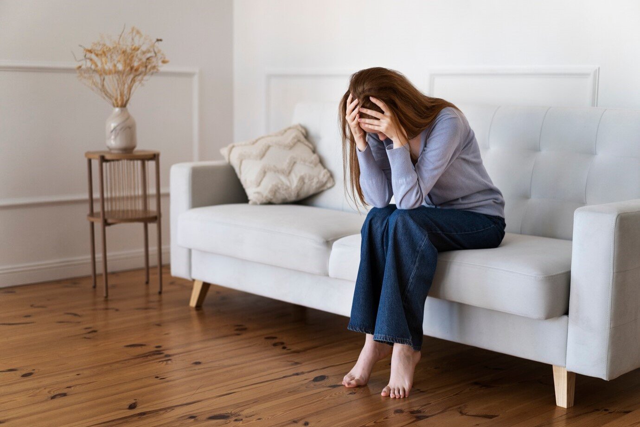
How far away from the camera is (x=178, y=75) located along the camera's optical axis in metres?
4.21

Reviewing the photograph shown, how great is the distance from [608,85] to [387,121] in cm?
116

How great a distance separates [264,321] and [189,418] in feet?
3.47

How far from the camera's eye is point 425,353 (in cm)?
270

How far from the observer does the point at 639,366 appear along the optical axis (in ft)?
7.27

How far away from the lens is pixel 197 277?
10.7 feet

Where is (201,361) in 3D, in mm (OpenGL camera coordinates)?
(-404, -507, -2551)

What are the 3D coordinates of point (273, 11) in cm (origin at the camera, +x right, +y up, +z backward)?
(-27, 115, -426)

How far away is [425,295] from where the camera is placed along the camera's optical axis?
2.24 meters

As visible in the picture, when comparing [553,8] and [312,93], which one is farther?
[312,93]

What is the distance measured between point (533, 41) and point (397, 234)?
1.35 metres

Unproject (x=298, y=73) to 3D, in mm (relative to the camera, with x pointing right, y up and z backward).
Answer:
(-117, 772, -4117)

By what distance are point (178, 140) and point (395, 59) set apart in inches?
53.9

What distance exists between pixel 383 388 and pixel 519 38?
1679 mm

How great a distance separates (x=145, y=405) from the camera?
7.06 ft

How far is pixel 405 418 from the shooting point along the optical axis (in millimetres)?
2078

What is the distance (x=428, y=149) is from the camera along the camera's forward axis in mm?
2291

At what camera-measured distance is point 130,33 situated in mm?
3752

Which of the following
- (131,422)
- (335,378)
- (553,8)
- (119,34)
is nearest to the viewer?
(131,422)

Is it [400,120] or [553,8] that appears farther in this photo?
[553,8]

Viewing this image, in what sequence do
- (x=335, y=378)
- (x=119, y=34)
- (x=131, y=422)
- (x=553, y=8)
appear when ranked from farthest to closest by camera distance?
1. (x=119, y=34)
2. (x=553, y=8)
3. (x=335, y=378)
4. (x=131, y=422)

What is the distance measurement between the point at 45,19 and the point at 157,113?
2.49 feet
